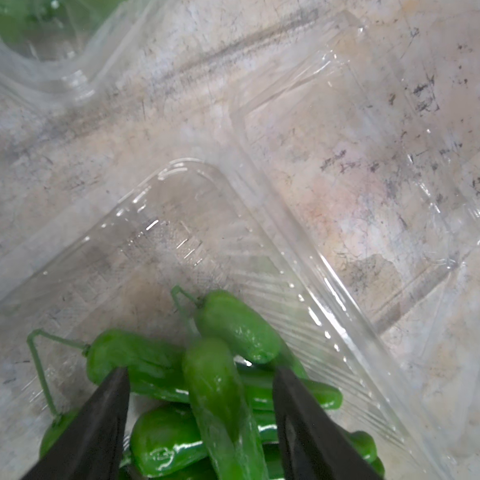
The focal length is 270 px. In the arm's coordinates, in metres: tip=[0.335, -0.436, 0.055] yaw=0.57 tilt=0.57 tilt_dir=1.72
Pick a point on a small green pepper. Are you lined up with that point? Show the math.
Small green pepper: at (219, 404)
Going straight down, the gripper lands at: (203, 384)
Gap right in the image ~ 0.005 m
Gap up in the image ~ -0.005 m
Image right, in the arm's axes = (cos(yaw), sin(yaw)) = (cos(0.57), sin(0.57)) = (0.842, 0.540)
Image up, in the arm's axes = (-sin(yaw), cos(yaw)) = (-0.540, 0.842)
Move = gap right * image right + gap up * image up = 0.005 * (0.842, 0.540) + (-0.005) * (-0.540, 0.842) = (0.007, -0.002) m
New position = tip + move = (0.335, -0.436) + (0.007, -0.002) = (0.342, -0.438) m
Distance to move = sqrt(0.007**2 + (-0.002)**2) = 0.007 m
Lined up (within 0.02 m)? 0.007 < 0.02, so yes
